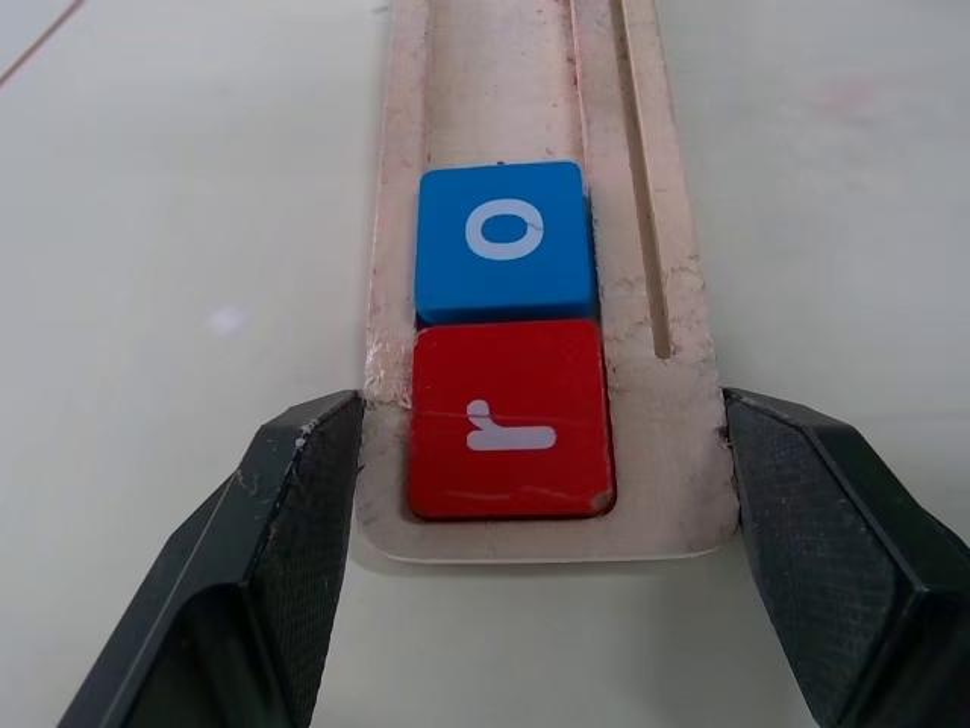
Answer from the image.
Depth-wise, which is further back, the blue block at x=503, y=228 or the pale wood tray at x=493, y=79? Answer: the pale wood tray
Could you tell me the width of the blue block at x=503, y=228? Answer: approx. 3.0 cm
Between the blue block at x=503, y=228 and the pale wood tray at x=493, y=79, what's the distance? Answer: approx. 4.6 cm
